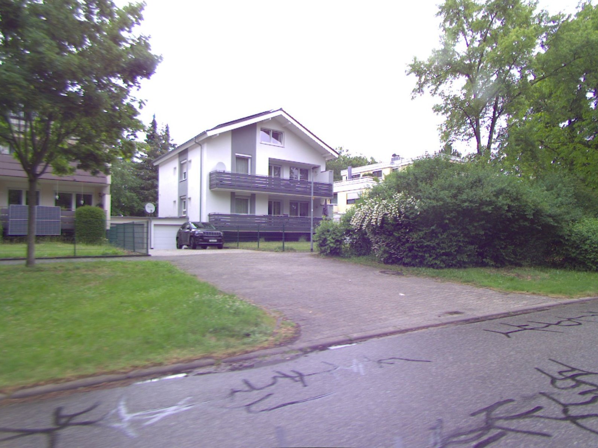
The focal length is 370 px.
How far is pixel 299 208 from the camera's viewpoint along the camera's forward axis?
31.9 metres

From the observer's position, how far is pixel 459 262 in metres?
12.9

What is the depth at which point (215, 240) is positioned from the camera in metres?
20.8

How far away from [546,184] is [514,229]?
14.5ft

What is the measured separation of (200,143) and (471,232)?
19.5 meters

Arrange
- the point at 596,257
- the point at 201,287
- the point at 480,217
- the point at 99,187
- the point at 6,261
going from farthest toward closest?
the point at 99,187
the point at 596,257
the point at 480,217
the point at 6,261
the point at 201,287

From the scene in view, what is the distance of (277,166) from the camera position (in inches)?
1222

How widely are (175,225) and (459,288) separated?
23.8 metres

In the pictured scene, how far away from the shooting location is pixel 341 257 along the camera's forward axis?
14.6 metres

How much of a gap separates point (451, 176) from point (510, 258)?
4.71 metres

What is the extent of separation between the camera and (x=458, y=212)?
12222mm

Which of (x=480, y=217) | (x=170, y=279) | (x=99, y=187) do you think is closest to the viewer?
(x=170, y=279)

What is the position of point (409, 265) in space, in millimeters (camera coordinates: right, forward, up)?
(3830, 12499, -1372)

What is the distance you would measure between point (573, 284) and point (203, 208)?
21.5 meters

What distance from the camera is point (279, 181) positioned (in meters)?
27.7

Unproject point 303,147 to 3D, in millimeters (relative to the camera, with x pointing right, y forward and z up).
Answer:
(389, 30603, 6121)

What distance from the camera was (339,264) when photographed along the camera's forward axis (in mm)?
12821

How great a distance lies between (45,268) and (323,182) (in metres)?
23.3

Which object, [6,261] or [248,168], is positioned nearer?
[6,261]

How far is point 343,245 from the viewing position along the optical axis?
16.3m

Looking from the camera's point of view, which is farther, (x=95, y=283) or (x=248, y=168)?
(x=248, y=168)

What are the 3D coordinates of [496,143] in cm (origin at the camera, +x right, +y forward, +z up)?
(978, 1776, 384)

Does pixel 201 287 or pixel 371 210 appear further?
pixel 371 210
